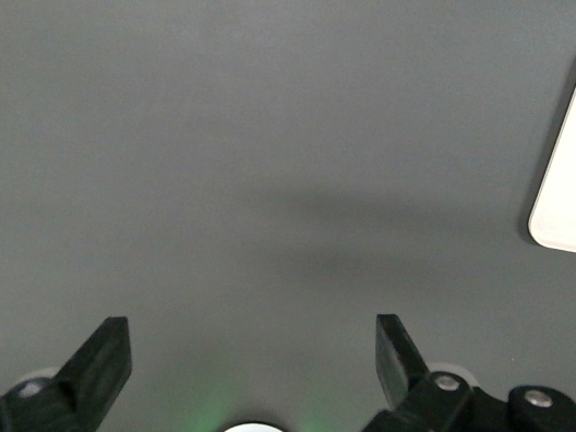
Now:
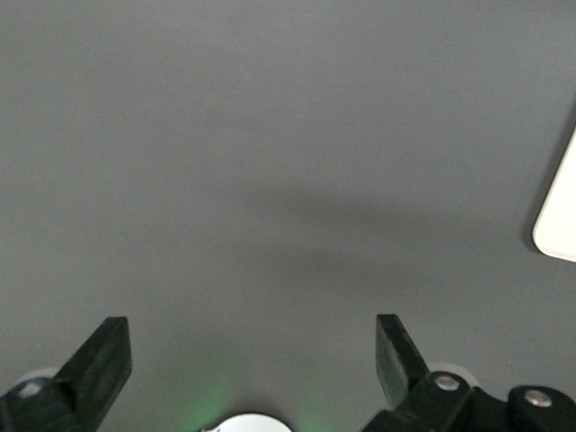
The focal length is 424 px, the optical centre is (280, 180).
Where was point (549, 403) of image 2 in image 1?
on the gripper
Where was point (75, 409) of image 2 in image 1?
on the gripper
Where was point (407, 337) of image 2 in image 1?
on the gripper
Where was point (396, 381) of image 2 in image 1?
on the gripper
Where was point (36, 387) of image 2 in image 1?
on the gripper
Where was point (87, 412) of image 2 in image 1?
on the gripper
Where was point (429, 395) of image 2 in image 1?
on the gripper
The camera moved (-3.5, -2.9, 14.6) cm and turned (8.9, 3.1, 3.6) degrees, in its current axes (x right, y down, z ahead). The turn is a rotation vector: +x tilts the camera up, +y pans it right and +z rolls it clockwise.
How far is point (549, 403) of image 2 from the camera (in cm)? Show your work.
Same point in image 1: it moves with the camera, so can't triangulate
Depth by eye ≈ 9.2 cm
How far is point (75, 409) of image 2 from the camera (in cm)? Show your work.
Same point in image 1: it moves with the camera, so can't triangulate
Depth by eye ≈ 11.2 cm
